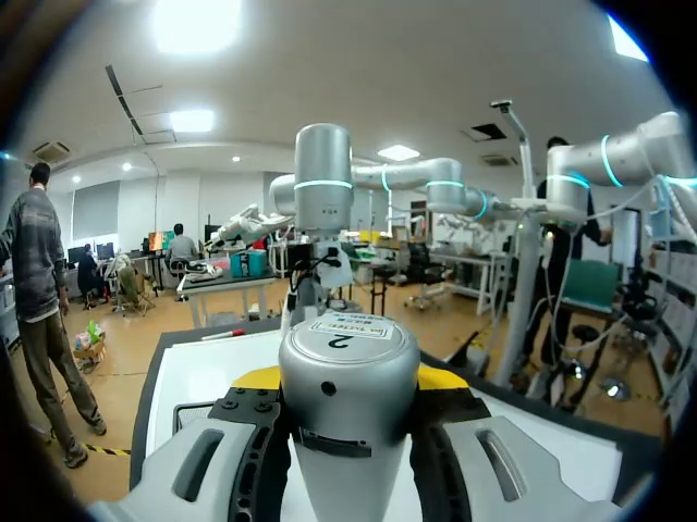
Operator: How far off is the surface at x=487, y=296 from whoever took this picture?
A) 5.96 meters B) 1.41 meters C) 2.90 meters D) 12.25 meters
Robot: C
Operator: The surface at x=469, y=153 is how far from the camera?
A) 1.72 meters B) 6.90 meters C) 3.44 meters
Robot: C
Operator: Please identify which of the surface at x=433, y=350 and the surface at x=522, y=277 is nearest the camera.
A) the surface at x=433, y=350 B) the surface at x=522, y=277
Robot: B
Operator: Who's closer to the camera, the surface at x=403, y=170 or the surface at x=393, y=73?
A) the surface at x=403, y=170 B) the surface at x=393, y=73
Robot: A
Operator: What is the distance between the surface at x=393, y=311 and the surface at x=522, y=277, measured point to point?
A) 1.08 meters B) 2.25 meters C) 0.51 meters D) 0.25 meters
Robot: B
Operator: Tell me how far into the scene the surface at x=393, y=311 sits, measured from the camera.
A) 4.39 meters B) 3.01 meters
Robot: B
